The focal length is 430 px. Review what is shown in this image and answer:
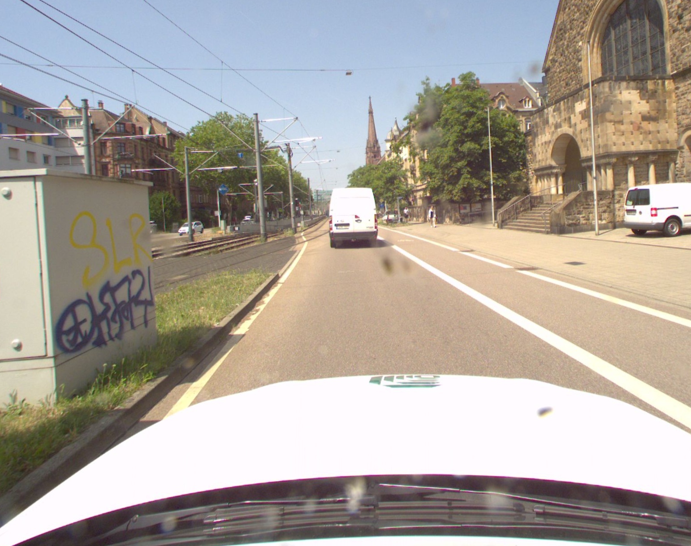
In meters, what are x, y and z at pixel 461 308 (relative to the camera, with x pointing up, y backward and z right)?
(-0.52, -6.49, 1.77)

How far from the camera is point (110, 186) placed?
4.34 meters

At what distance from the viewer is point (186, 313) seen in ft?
21.7

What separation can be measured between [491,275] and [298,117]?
19.3 metres

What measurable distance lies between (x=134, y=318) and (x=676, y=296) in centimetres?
748

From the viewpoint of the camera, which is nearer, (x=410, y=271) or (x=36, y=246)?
(x=36, y=246)

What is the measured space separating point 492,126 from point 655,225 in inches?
783

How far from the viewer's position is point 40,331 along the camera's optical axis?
12.2 feet

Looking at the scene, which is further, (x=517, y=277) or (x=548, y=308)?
(x=517, y=277)

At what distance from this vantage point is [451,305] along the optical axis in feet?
22.1

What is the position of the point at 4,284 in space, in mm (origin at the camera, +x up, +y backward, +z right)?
(-55, -3673, -2528)

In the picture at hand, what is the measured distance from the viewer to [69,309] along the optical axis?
384 centimetres

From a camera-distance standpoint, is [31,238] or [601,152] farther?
[601,152]

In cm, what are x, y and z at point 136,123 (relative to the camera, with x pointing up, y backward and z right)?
(2587, -7745, -3560)

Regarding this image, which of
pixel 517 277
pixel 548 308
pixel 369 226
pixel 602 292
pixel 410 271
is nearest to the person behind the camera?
pixel 548 308

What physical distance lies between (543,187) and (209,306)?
22.7 meters

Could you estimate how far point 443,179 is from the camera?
33509 millimetres

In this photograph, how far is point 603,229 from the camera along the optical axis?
17467 millimetres

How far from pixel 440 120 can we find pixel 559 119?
48.6ft

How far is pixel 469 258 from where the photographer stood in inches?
499

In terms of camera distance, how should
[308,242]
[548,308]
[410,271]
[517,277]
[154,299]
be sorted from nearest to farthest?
1. [154,299]
2. [548,308]
3. [517,277]
4. [410,271]
5. [308,242]

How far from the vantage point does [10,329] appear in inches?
147

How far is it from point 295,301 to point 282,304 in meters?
0.24
